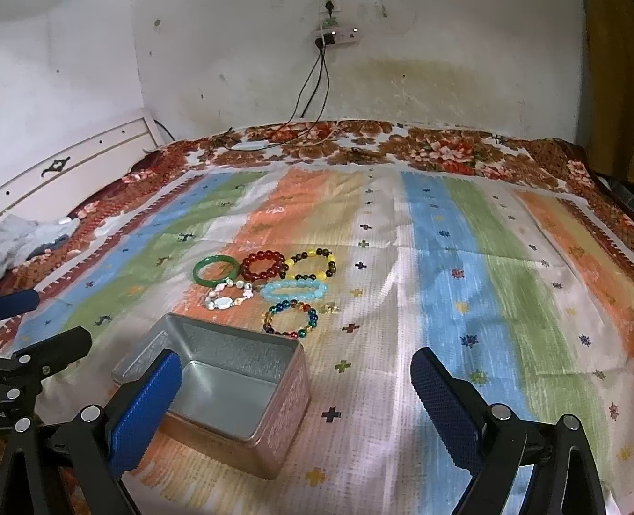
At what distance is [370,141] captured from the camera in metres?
0.939

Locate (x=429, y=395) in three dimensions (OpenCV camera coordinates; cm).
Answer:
(4.2, 5.0, 9.2)

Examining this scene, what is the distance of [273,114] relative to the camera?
110.1cm

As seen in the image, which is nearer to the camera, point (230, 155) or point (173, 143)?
point (230, 155)

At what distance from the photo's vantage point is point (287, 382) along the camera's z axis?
0.177 meters

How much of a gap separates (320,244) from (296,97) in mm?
864

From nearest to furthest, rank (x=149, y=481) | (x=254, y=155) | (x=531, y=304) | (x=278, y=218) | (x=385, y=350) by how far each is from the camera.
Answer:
(x=149, y=481) → (x=385, y=350) → (x=531, y=304) → (x=278, y=218) → (x=254, y=155)

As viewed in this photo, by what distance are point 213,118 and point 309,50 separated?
0.528 m

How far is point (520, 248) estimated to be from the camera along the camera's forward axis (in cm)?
42.2

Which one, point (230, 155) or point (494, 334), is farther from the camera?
point (230, 155)

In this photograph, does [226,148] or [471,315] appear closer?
[471,315]

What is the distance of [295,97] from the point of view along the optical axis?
3.415ft

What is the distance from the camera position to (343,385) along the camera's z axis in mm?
239

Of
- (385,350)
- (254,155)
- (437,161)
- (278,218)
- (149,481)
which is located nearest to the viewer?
(149,481)

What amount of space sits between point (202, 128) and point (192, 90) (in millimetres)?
202

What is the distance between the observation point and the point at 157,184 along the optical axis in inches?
33.30

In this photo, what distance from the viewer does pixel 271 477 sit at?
0.162 metres

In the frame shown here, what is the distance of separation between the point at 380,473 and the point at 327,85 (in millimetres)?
1176

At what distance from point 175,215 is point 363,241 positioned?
1.447ft

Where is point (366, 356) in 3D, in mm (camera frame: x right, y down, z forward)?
(49, 96, 266)

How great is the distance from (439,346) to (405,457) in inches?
5.09

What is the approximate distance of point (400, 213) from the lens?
1.724 feet

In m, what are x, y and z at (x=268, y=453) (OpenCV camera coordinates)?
(-0.029, 0.124, 0.151)
